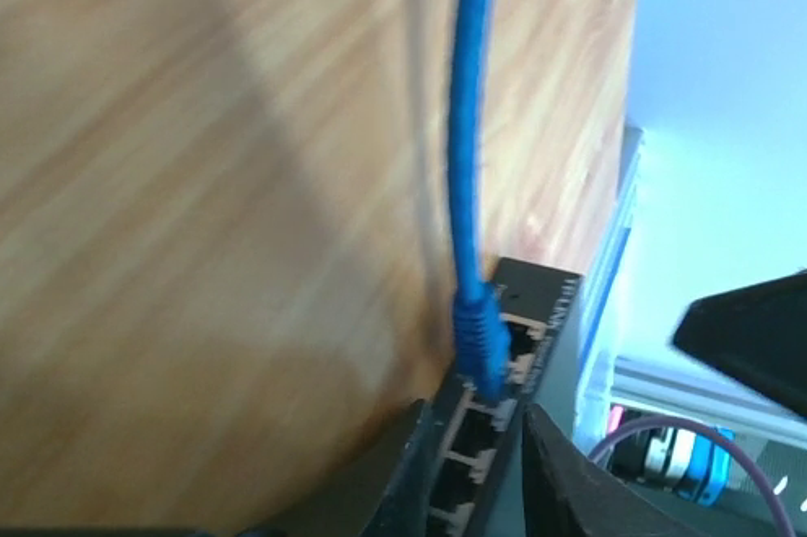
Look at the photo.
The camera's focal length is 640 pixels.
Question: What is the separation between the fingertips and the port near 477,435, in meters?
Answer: I'd put it at 0.007 m.

